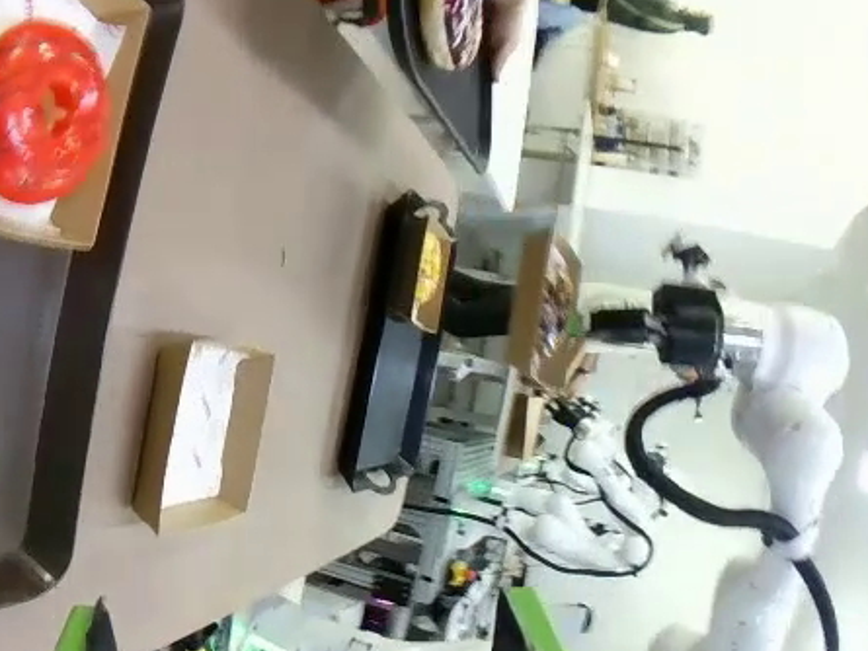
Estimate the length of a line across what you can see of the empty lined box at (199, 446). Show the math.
True size ≈ 14.7 cm
Edge pixels: (186, 524), (217, 344)
Size in pixels = √((217 − 186)² + (524 − 344)²) = 183 px
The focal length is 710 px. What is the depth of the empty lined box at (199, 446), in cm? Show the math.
Depth = focal length × true size / size in pixels = 710 × 14.7 / 183 = 57.0 cm
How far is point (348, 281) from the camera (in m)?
0.788
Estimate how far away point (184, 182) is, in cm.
48.2
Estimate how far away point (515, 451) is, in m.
2.534
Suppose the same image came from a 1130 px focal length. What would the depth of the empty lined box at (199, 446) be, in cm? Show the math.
Depth = focal length × true size / size in pixels = 1130 × 14.7 / 183 = 90.8 cm
